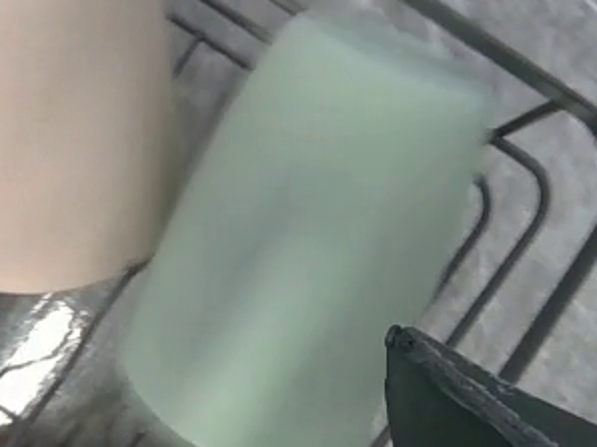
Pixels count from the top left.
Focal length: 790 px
**distance camera the point at (463,341)
Give it in centimetres. Number only.**
30.8

**Distance between the point at (585,271) and the point at (349,185) please
Give it in centimetres. Number only.**
6.2

**Quick check: how far is the point at (463,341) from the point at (313,73)? Give it in centimetres. Number only.**
16.2

**What's the distance between the point at (355,61) and the point at (421,165)? Give it in centimetres. Number only.**
2.8

**Is the point at (313,73) nearer than 9 cm to the camera or not? (yes/no)**
no

**how far away is the point at (421,165) from the camera in this shot
Give it in centimetres. Number only.**
18.2

